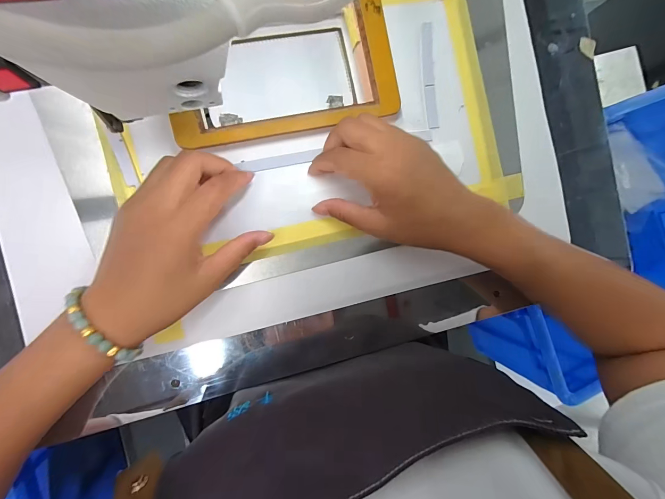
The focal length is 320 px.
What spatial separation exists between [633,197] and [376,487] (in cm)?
76.5

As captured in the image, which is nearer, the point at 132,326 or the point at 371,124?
the point at 132,326

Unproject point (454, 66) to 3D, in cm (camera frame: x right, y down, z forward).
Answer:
(12.2, -18.2, 32.0)

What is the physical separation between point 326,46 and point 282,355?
1.027ft

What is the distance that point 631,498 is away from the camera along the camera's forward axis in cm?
16.3

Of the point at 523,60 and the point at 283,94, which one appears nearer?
the point at 283,94

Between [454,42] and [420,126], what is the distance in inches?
3.71

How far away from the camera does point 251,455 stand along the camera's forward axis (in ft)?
0.63

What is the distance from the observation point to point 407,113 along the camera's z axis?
0.31 meters

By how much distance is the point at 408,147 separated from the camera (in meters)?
0.25

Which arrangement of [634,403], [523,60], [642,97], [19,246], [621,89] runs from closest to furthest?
[634,403]
[19,246]
[523,60]
[642,97]
[621,89]

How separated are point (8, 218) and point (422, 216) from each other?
0.34 m

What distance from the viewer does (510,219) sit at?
0.25 m

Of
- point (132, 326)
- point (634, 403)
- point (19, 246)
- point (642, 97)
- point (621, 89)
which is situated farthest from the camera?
point (621, 89)

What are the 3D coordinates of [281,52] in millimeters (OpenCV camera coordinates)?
(-46, -178, 289)

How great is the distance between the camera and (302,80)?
0.30 meters

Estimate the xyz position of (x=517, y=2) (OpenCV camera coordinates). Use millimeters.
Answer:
(190, -254, 329)

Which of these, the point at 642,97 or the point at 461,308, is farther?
the point at 642,97

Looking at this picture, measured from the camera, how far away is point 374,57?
288mm

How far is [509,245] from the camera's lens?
0.26 m

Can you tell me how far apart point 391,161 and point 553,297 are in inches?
7.53

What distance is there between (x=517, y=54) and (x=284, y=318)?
35.9cm

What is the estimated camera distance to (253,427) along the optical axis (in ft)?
0.69
